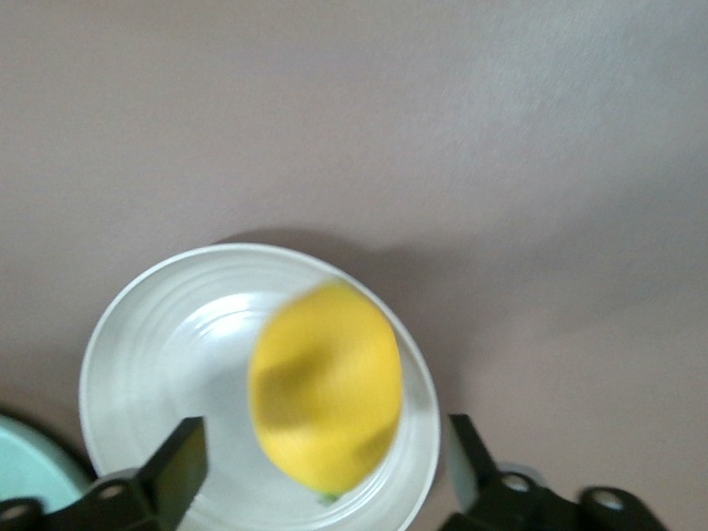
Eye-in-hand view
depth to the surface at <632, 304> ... 0.218 m
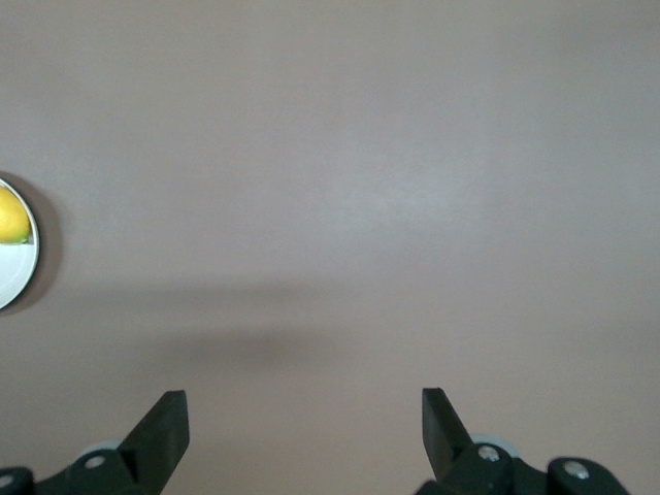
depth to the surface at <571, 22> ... 0.517 m
